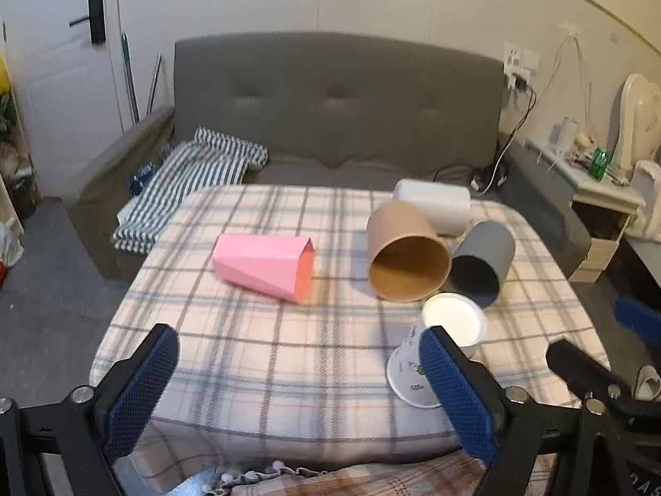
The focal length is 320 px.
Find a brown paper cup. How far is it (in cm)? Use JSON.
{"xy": [409, 262], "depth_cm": 37.0}
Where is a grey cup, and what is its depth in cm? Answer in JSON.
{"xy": [485, 255], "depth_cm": 28.8}
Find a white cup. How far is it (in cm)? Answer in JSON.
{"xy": [459, 314], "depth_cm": 21.6}
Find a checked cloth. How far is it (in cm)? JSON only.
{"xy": [271, 378], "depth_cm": 25.9}
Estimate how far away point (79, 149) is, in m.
1.301
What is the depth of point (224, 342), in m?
0.287
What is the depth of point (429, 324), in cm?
20.9
